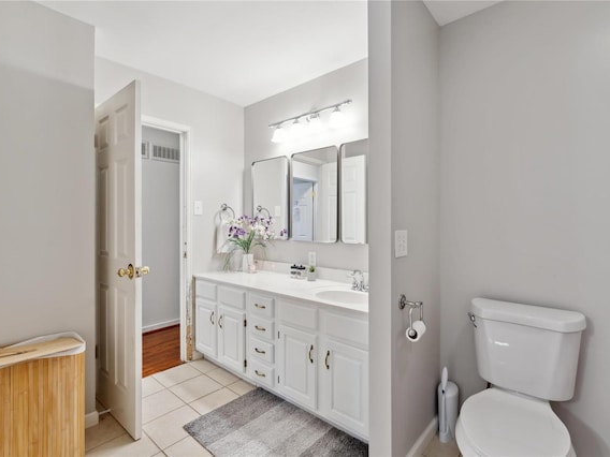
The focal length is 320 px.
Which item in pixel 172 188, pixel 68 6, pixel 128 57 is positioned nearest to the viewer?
pixel 68 6

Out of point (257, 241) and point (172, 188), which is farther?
point (172, 188)

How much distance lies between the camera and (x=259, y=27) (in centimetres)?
196

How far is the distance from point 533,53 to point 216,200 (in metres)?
2.50

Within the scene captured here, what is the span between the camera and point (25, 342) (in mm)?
1611

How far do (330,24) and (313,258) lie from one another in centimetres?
166

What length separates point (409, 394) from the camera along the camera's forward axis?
153 centimetres

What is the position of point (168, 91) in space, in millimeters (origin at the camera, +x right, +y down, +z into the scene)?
(-1150, -1150, 2648)

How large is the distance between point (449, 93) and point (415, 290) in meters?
1.16

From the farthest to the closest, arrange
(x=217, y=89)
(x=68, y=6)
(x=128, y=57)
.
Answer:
(x=217, y=89) → (x=128, y=57) → (x=68, y=6)

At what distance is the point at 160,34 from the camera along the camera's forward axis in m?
2.03

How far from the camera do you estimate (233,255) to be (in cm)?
311

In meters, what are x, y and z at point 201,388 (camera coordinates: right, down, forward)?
(-0.76, 1.18, 2.32)

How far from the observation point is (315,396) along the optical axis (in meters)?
1.88

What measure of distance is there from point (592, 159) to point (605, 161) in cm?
5

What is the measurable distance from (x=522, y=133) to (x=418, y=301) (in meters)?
1.01

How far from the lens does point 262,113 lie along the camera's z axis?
3.05 metres

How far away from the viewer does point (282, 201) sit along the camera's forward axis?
287cm

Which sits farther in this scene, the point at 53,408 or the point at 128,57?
the point at 128,57

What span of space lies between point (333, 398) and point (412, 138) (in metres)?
1.48

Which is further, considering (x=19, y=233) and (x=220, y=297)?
(x=220, y=297)

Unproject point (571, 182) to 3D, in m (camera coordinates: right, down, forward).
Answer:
(1.25, -0.21, 1.49)

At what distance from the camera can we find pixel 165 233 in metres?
3.77
